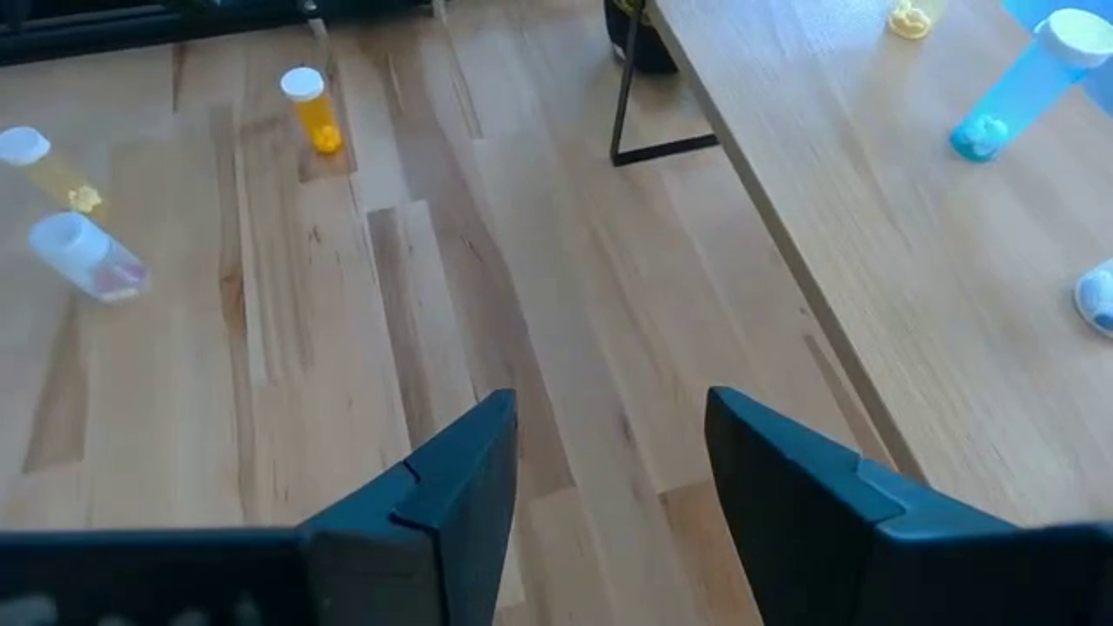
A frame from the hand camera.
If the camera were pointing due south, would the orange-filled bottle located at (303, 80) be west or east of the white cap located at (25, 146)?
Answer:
West.
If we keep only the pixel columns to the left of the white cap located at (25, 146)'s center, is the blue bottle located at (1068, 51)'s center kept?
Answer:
No.
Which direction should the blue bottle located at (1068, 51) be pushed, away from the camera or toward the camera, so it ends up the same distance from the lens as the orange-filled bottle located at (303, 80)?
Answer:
Away from the camera.
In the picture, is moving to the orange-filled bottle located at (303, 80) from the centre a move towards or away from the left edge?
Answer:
Towards.
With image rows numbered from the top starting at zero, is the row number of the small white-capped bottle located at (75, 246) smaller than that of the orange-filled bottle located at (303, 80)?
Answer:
No.
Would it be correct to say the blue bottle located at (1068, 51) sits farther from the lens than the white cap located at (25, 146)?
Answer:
No.
